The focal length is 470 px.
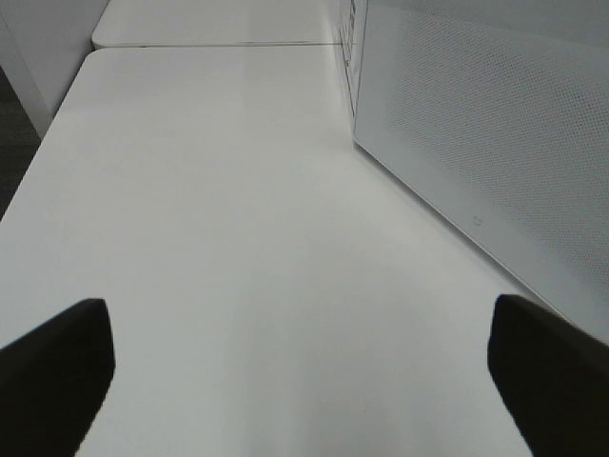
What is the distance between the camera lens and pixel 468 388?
0.36m

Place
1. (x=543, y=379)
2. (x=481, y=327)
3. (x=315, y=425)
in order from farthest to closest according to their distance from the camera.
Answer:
(x=481, y=327) > (x=315, y=425) > (x=543, y=379)

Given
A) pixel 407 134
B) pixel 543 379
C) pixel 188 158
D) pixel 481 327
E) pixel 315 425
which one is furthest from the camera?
pixel 188 158

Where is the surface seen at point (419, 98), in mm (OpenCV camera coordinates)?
(104, -98, 422)

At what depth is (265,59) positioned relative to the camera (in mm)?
679

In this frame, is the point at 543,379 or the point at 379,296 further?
the point at 379,296

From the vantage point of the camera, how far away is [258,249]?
451 millimetres

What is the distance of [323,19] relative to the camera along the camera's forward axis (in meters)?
0.76

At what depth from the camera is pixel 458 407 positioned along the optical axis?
35.1 cm

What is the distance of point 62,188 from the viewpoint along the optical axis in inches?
20.02

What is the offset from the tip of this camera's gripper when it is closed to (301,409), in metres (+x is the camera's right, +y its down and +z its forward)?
(-0.001, 0.118, 0.229)

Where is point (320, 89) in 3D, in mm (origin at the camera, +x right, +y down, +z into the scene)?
(23, -157, 627)

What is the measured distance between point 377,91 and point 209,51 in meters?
0.33

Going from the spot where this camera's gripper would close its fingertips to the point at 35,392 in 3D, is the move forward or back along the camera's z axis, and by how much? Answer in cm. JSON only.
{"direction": "back", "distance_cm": 3.3}

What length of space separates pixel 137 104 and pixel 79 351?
55.8cm

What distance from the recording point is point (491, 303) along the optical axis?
16.18 inches

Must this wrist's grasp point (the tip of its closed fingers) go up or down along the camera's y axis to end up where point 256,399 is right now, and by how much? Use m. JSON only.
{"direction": "down", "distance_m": 0.112}

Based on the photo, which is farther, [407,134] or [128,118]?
[128,118]

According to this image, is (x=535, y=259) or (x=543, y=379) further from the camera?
(x=535, y=259)

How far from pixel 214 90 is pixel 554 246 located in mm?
449

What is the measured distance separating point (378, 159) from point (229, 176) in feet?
0.54

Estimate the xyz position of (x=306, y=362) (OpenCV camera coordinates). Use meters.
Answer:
(0.003, 0.123, 0.375)

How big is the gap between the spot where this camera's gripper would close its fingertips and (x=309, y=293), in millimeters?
300

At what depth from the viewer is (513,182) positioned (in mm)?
367

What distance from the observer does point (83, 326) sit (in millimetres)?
104

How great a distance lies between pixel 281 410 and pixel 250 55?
1.659 ft

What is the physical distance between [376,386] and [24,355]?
12.37 inches
